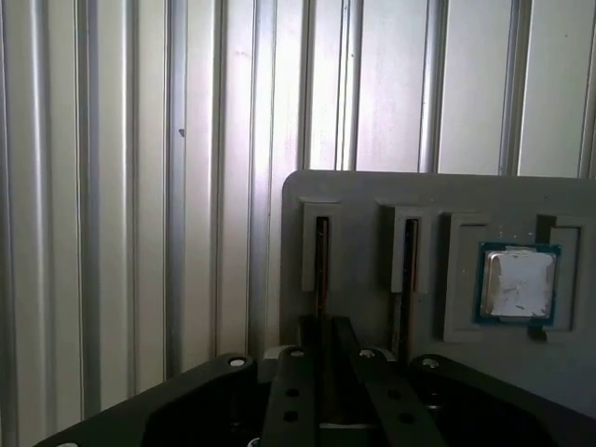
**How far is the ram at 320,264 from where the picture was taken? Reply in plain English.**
About 163 millimetres.

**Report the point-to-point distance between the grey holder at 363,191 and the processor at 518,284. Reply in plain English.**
Approximately 79 millimetres.

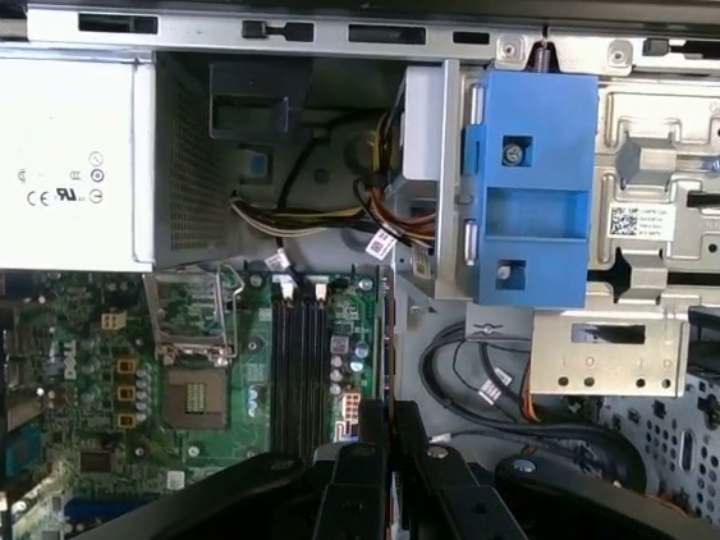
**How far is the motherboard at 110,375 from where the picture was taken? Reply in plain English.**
About 333 millimetres.

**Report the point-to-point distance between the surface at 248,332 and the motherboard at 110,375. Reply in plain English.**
Approximately 98 millimetres.

